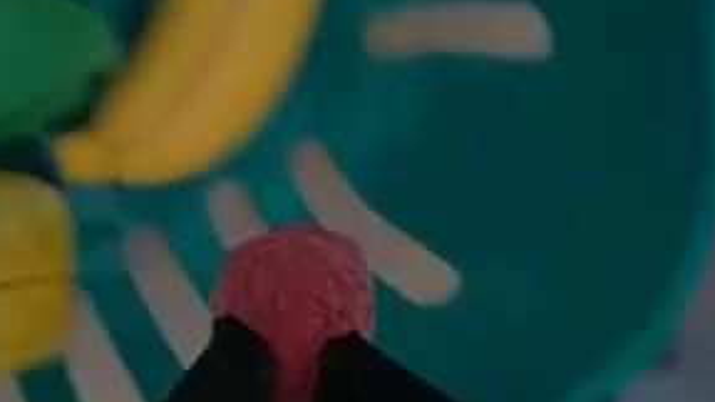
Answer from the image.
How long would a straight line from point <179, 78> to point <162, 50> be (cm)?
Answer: As the crow flies, point <179, 78> to point <162, 50> is 0.7 cm.
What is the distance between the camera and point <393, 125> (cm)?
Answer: Looking through the camera, point <393, 125> is about 21.9 cm away.
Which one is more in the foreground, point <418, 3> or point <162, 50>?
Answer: Of point <162, 50> and point <418, 3>, the one nearer the lens is point <162, 50>.
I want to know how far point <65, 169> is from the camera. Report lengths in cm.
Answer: Relative to the camera, point <65, 169> sits at a depth of 18.2 cm.
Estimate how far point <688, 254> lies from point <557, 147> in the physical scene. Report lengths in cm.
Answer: Point <557, 147> and point <688, 254> sit about 3.5 cm from each other.
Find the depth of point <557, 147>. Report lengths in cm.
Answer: The camera sees point <557, 147> at a depth of 18.9 cm.
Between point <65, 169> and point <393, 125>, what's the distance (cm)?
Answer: The segment joining point <65, 169> and point <393, 125> has a length of 8.7 cm.
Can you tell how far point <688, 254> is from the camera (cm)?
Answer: Point <688, 254> lies at roughly 17.2 cm from the camera.
